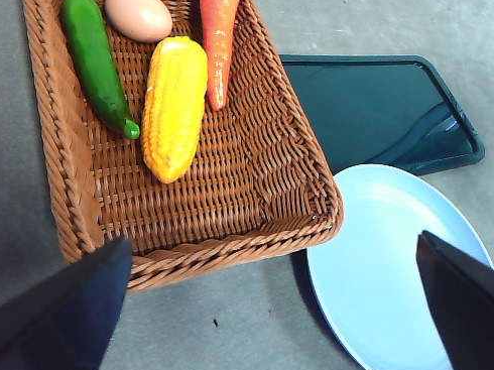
How far is the fingertip position from the brown wicker basket seen at column 258, row 196?

approximately 264 mm

Distance of the green vegetable seen at column 83, row 23 from the lens?

approximately 369 mm

Is 500 mm more than the distance from the fingertips to the corn seen at column 177, row 80? Yes or no?

yes

Compute the x-y correction (tool frame, no approach) needed to point the gripper at the green vegetable seen at column 83, row 23.

left 155 mm / up 26 mm

